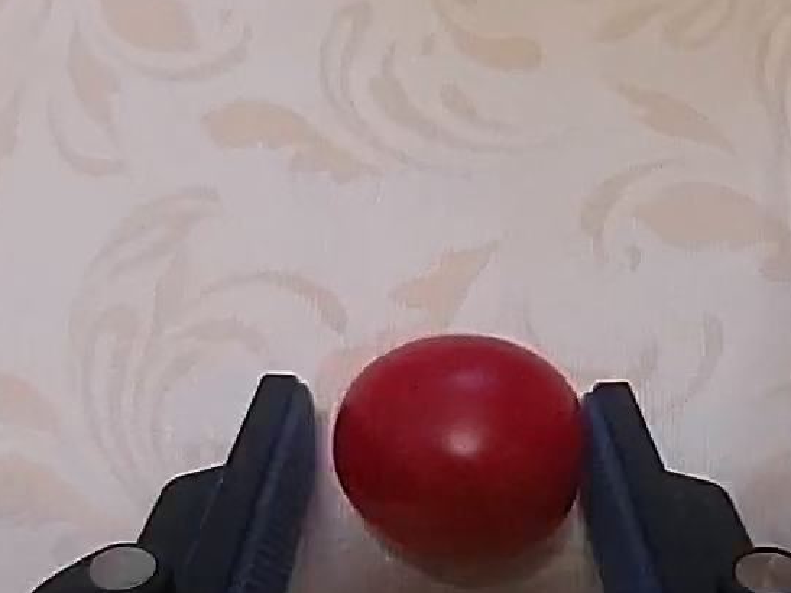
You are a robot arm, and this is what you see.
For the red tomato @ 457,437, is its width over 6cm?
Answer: no
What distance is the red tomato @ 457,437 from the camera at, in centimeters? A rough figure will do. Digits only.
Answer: 10
